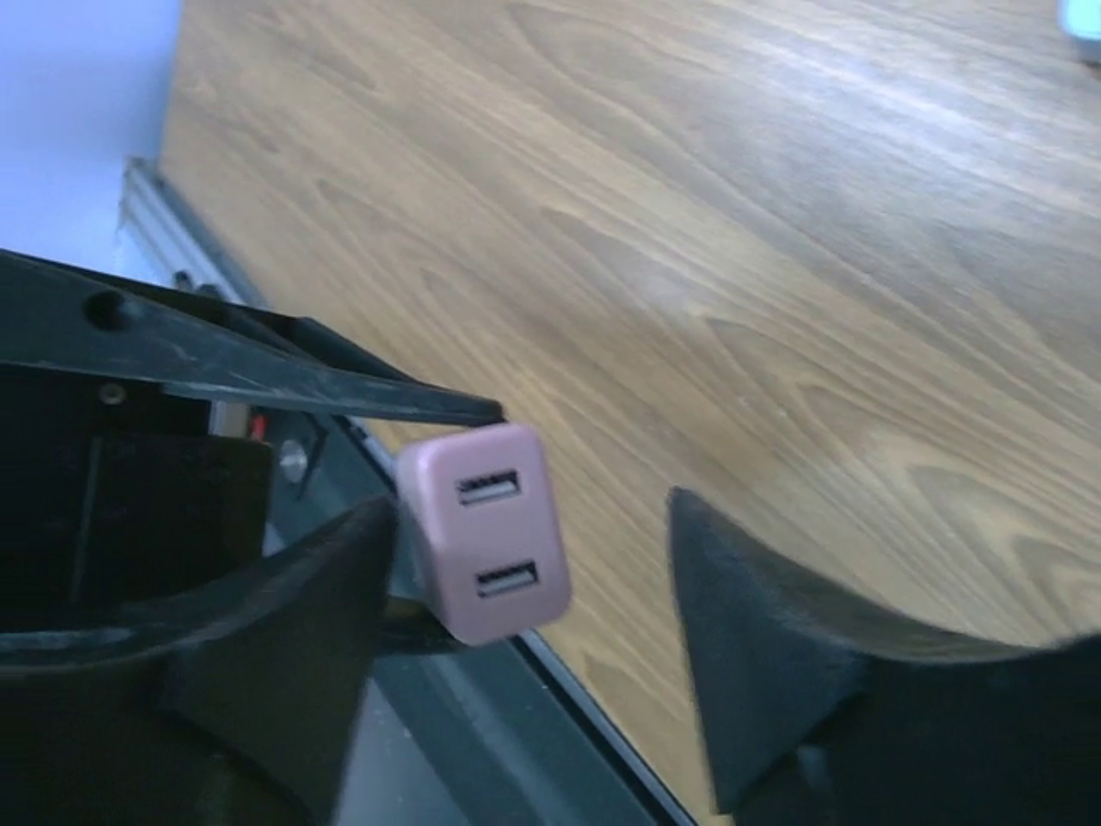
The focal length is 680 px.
Input: open gripper how much for the pink USB charger plug located at (475, 494) in inches? Just the number.
Output: 1.1
Input: Determine the length of the pink USB charger plug located at (475, 494). I need it in inches. Just the number.
Output: 1.6
